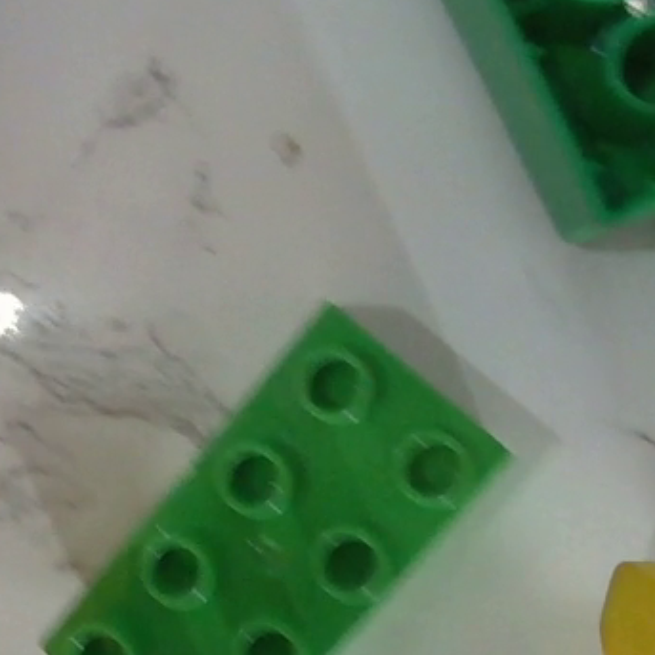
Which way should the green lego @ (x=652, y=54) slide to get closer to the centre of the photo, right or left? Left
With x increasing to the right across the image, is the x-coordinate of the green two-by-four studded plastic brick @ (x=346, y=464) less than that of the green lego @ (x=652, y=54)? Yes
